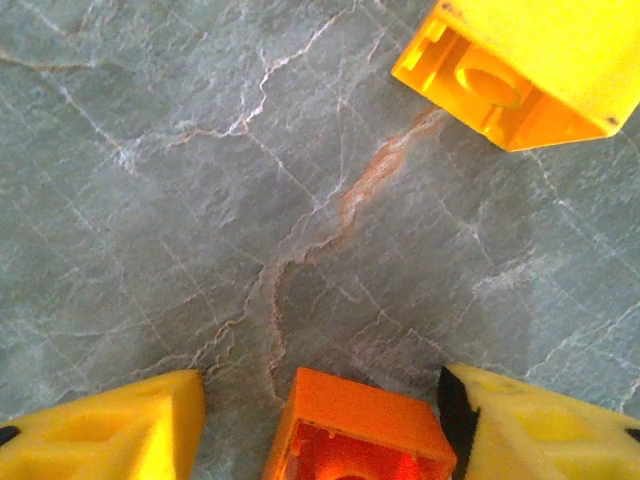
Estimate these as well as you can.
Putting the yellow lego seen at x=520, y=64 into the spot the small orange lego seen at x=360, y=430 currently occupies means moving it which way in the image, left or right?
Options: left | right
left
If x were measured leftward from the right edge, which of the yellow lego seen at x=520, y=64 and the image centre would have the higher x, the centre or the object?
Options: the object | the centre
the centre
